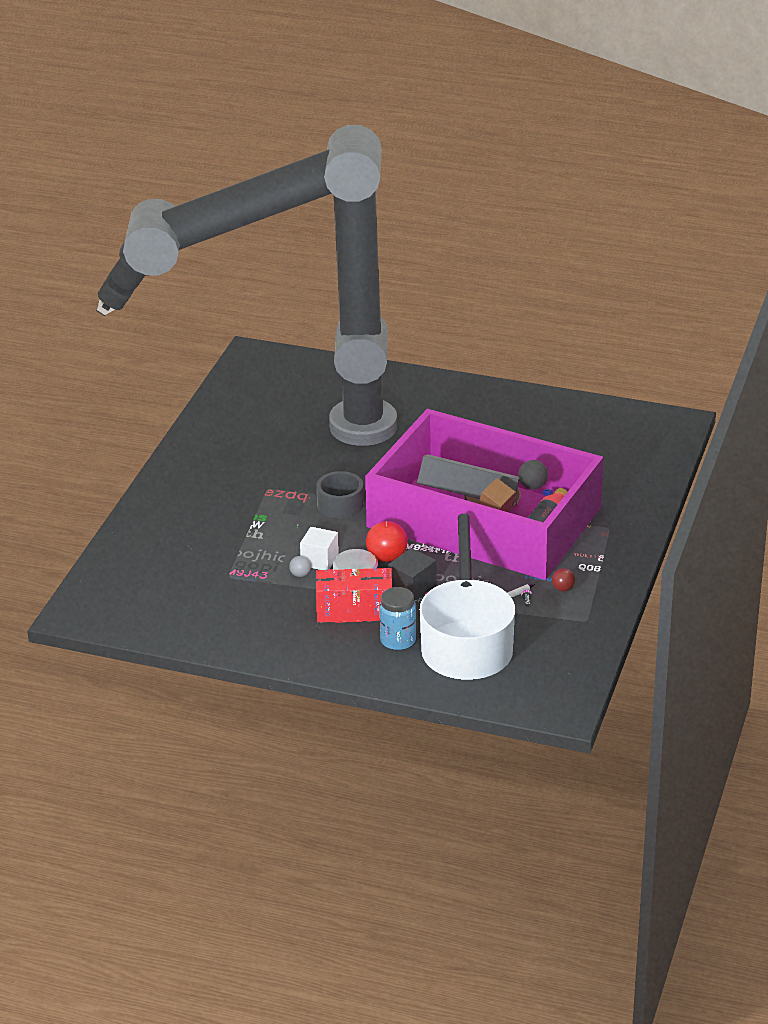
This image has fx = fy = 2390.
The ball at (563,580) is how far from the camera (m)? Reply in plain English.
=> In camera coordinates, the ball at (563,580) has a depth of 4.42 m.
Tell me the distance between the box at (414,572) and the surface at (331,846). (Unit: m) Reply in plain English.
=> distance from the box at (414,572) to the surface at (331,846) is roughly 0.86 m
Camera-to-box at (414,572) range (m)? Reply in plain English.
=> The distance between the lens and the box at (414,572) is 4.40 m.
How far into the scene is the pot at (467,621), counting from the camera (m)? Reply in plain English.
=> The depth of the pot at (467,621) is 4.37 m.
Need depth of the surface at (142,902) from the camera. (Unit: m) Reply in plain English.
=> The photo places the surface at (142,902) at a depth of 4.88 m.
How much more distant from the viewpoint is the surface at (427,357) than the surface at (331,846) (m)? Reply in plain English.
=> The range offset of the surface at (427,357) beyond the surface at (331,846) is 1.55 m.
